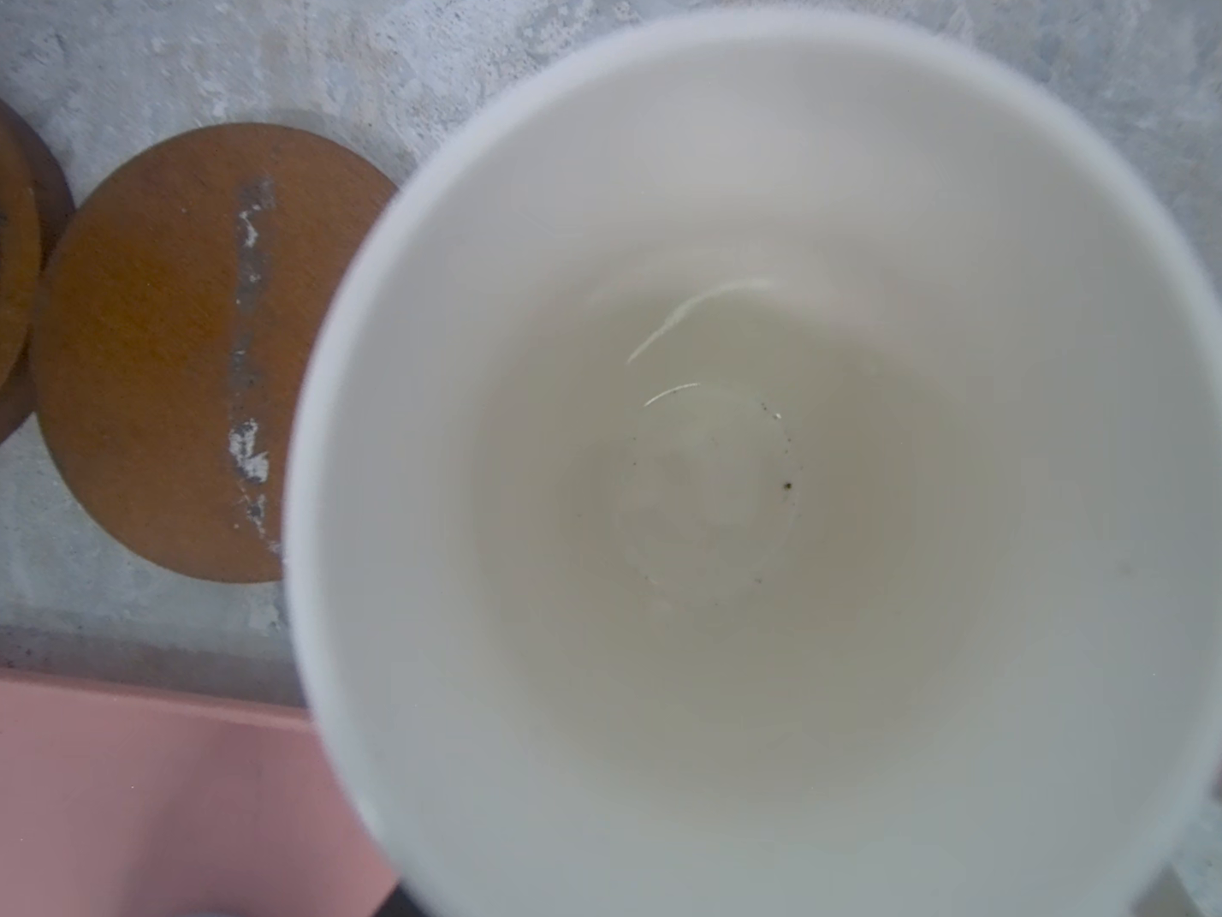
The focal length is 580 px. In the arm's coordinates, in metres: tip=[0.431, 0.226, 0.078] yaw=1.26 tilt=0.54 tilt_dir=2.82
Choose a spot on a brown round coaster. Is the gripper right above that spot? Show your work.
Brown round coaster: pixel (209, 246)
Spot straight below the gripper: (683, 672)
Offset right in the picture ≈ -0.126 m
Offset up in the picture ≈ 0.104 m
Picture right, in the arm's axes = (cos(yaw), sin(yaw)) = (cos(1.26), sin(1.26)) = (0.306, 0.952)
Picture up, in the arm's axes = (-sin(yaw), cos(yaw)) = (-0.952, 0.306)
Move = offset right × picture right + offset up × picture up = -0.126 × (0.306, 0.952) + 0.104 × (-0.952, 0.306) = (-0.138, -0.088) m
New position = tip + move = (0.431, 0.226) + (-0.138, -0.088) = (0.293, 0.138) m
Distance to move = √((-0.138)² + (-0.088)²) = 0.164 m
Lined up (within 0.02 m)? 0.164 ≥ 0.02, so no
